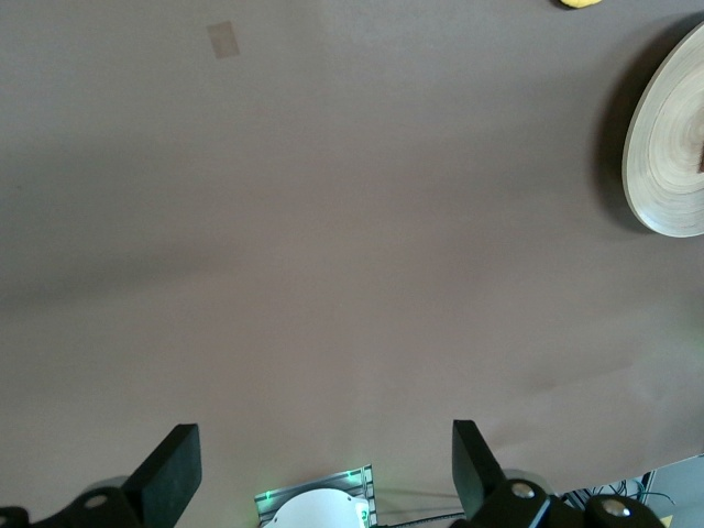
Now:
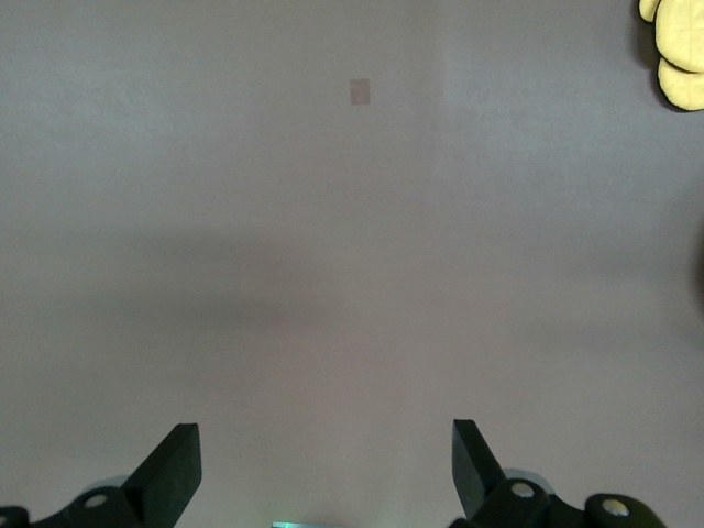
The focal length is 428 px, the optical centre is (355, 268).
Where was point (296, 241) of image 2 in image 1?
[197, 232]
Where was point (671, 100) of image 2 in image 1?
[561, 0]
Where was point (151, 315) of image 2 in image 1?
[49, 353]
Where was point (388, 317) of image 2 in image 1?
[319, 284]
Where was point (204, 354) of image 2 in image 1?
[129, 374]
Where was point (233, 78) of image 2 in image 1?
[46, 46]
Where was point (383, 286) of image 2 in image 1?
[306, 255]
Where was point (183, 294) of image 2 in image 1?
[80, 321]
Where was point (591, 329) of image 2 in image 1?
[511, 244]
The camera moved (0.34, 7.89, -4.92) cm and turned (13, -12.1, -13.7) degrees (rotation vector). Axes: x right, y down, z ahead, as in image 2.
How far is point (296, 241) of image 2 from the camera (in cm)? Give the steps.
In image 1: (197, 232)
Lens distortion: small
Corrected for the turn = (197, 232) rotated by (-13, 12.1, 13.7) degrees = (294, 304)
Disparity in y = 304 - 241 = 63 px
Pixels from centre = 304 - 268 = 36 px
Depth = (focal length * move down - pixels from centre * move ahead) / disparity = (428 * 7.89 - 36 * (-4.92)) / 63 = (3376.92 - (-177.12)) / 63 = 3554.04 / 63 = 56.4 cm
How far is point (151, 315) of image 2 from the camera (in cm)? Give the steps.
In image 1: (49, 353)
Lens distortion: small
Corrected for the turn = (49, 353) rotated by (-13, 12.1, 13.7) degrees = (137, 381)
Disparity in y = 381 - 315 = 66 px
Pixels from centre = 381 - 268 = 113 px
Depth = (focal length * move down - pixels from centre * move ahead) / disparity = (428 * 7.89 - 113 * (-4.92)) / 66 = (3376.92 - (-555.96)) / 66 = 3932.88 / 66 = 59.6 cm
